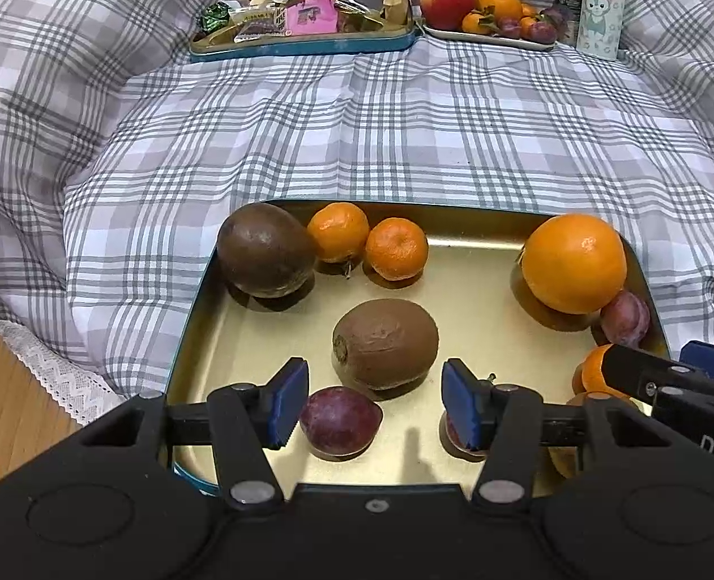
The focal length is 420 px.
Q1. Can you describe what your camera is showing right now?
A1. A black gripper with blue pads is reaching over a shallow metal tray holding several pieces of fruit, including orange citrus fruits, plums and a brown kiwi-like fruit. The tray rests on a checked cloth. In the background there are another tray with assorted items and a plate with more fruit.

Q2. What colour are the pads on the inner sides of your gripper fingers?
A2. Dark blue

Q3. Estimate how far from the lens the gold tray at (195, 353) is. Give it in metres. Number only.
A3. 0.252

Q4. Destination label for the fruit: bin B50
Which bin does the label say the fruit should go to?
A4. Bin B50

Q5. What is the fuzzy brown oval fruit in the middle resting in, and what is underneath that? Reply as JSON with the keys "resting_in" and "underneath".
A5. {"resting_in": "shallow metal tray", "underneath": "checked cloth"}

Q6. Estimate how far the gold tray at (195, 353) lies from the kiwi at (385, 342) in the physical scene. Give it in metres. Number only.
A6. 0.121

